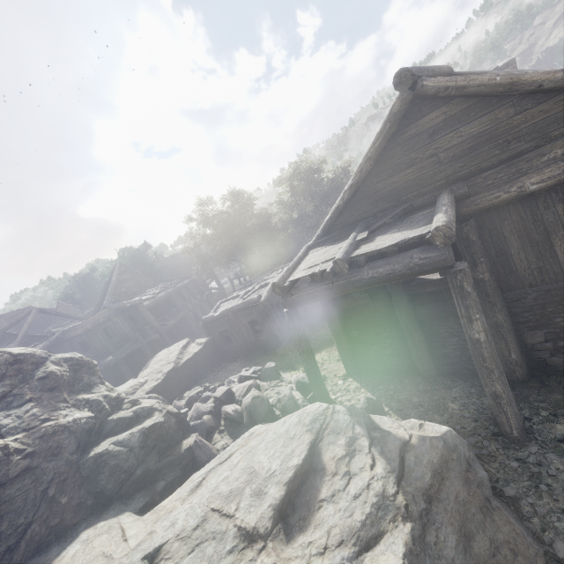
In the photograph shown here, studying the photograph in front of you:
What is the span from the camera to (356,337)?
9.97m

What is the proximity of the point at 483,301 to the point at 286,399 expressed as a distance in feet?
20.3

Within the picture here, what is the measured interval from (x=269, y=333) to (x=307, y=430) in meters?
9.82

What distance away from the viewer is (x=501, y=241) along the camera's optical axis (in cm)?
664

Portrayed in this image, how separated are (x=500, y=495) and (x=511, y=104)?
747cm

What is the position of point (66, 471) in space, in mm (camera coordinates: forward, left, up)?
(5934, 4534, -3996)

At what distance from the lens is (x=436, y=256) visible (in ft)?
18.0

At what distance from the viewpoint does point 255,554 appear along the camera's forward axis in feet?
14.2

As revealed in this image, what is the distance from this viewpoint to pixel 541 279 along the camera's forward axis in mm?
6434

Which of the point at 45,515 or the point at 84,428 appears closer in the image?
the point at 45,515

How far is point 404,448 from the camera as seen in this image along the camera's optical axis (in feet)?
17.5

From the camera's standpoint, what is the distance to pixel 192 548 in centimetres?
465

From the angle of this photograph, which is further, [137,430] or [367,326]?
[367,326]

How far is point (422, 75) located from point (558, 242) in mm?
4796

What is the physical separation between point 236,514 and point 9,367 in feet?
20.5

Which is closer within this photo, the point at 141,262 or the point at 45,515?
the point at 45,515

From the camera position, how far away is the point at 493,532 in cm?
440

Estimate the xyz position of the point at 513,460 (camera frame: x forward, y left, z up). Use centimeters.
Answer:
(548, -449, -347)

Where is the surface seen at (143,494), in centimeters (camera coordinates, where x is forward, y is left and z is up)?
(679, 334, -512)

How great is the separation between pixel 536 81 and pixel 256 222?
27733 mm

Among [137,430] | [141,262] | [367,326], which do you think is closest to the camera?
[137,430]

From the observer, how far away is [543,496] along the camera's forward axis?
15.7 feet

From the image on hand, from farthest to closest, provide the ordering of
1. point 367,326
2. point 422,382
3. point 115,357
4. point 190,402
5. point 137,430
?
point 115,357 > point 190,402 > point 367,326 > point 422,382 > point 137,430
